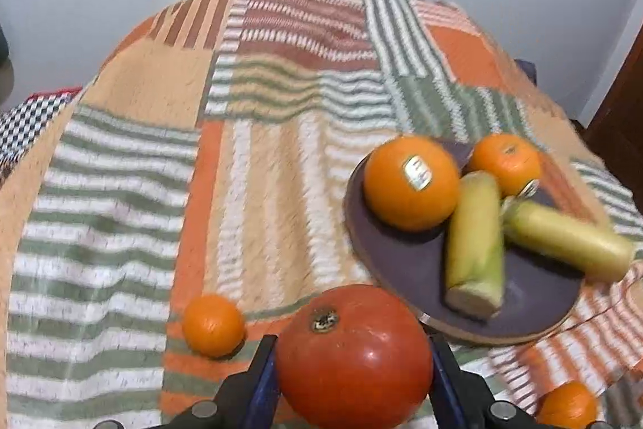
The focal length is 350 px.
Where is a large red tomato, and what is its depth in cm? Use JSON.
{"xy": [351, 357], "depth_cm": 9.0}
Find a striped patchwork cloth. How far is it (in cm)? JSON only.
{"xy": [116, 229], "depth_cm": 19.8}
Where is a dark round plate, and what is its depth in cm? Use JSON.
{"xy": [412, 263], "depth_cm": 22.9}
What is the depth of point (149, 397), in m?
0.137
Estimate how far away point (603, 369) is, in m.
0.191
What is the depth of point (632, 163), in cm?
152.8
